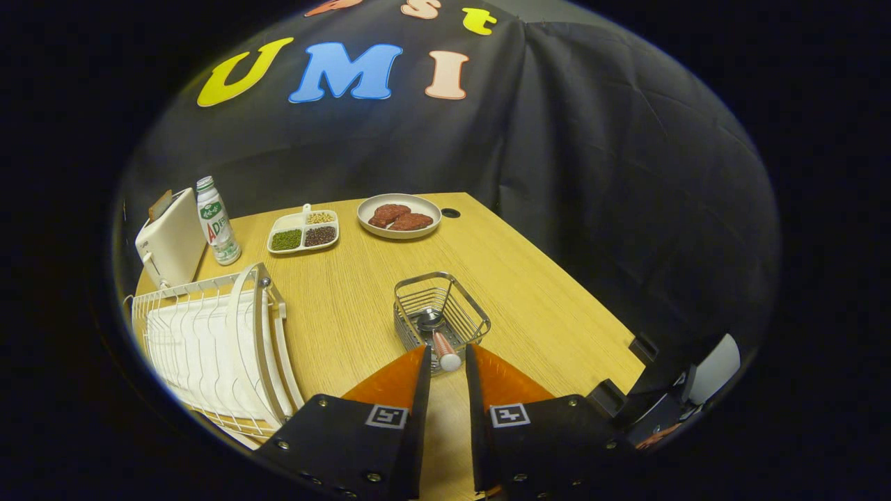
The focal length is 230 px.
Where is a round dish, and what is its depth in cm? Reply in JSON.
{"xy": [422, 206], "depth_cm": 54.4}
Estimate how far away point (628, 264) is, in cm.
64.3
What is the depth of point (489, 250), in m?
0.47
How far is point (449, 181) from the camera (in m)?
0.87
